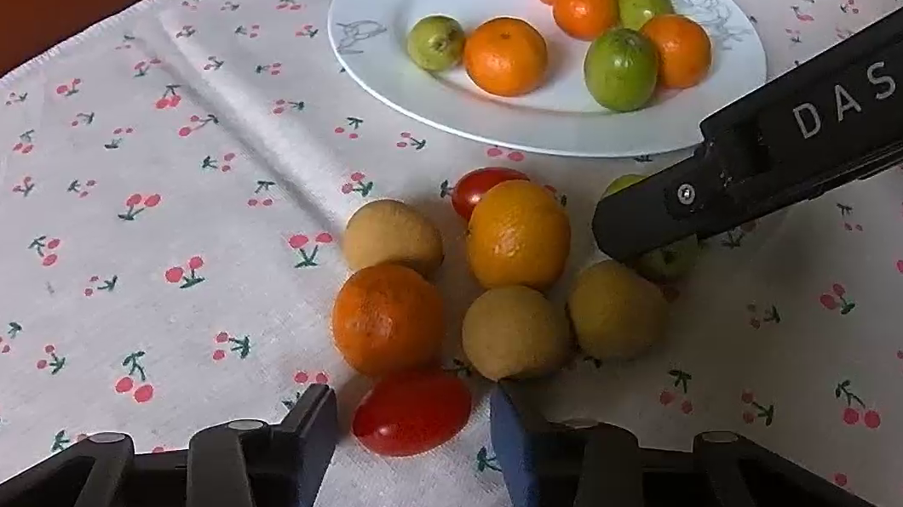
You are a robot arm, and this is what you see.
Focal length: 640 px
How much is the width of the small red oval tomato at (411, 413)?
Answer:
21 mm.
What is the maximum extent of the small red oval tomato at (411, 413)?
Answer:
32 mm.
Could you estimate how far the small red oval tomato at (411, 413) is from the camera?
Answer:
151 mm.
